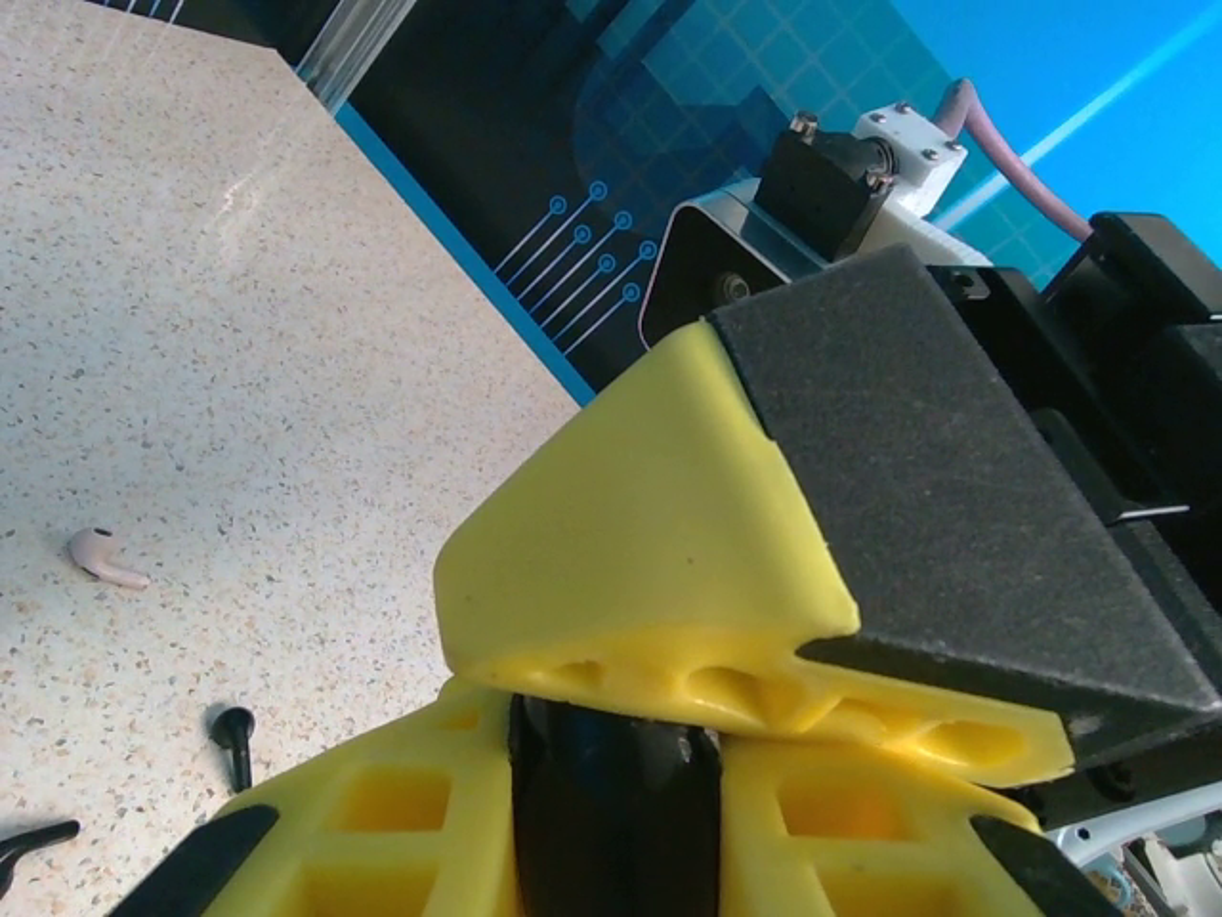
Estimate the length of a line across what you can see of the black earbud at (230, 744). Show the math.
Physical span ≈ 2.6 cm
Edges: (228, 776), (233, 707)
Apparent span = √((233 − 228)² + (776 − 707)²) = 69 px
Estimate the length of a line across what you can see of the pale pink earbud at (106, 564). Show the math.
Physical span ≈ 2.8 cm
Edges: (78, 531), (124, 586)
Apparent span = √((124 − 78)² + (586 − 531)²) = 72 px
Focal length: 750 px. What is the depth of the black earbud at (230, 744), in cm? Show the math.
Distance = focal length × physical span / apparent span = 750 × 2.6 / 69 = 28.3 cm
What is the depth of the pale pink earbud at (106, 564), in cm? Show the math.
Distance = focal length × physical span / apparent span = 750 × 2.8 / 72 = 29.2 cm
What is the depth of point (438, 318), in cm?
60.9
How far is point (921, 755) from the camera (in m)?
0.070
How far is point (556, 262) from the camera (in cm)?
73.8
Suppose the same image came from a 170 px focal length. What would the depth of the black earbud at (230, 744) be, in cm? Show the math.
Distance = focal length × physical span / apparent span = 170 × 2.6 / 69 = 6.4 cm
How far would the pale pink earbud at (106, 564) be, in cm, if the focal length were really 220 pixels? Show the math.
Distance = focal length × physical span / apparent span = 220 × 2.8 / 72 = 8.6 cm
